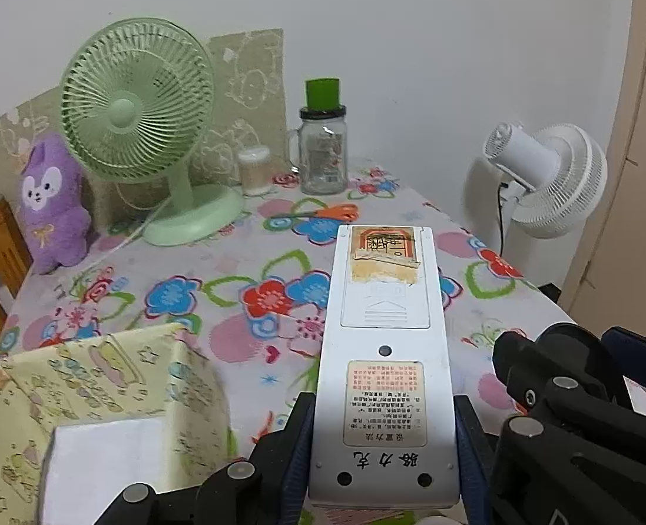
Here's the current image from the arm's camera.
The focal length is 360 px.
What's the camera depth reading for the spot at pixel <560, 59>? 70.7 cm
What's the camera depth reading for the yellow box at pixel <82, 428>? 24.6 cm
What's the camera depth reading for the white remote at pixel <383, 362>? 11.3 cm
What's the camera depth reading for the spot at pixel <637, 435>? 4.6 cm
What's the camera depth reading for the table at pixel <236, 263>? 44.4 cm
